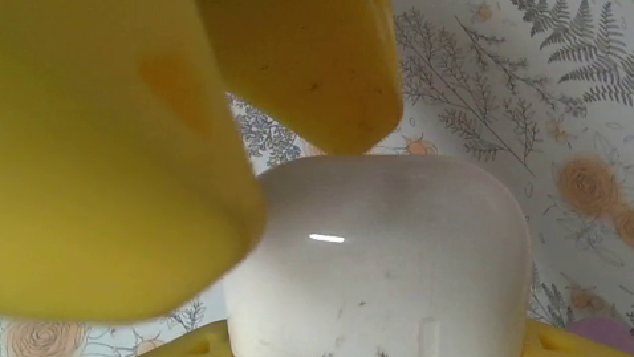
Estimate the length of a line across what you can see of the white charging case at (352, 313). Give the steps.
Physical span ≈ 4.0 cm
Opposite edges: (228, 313), (524, 313)
Apparent span = 524 - 228 = 296 px
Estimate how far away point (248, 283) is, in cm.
6.6
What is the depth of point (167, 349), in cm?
8.0
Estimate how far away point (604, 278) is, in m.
0.329
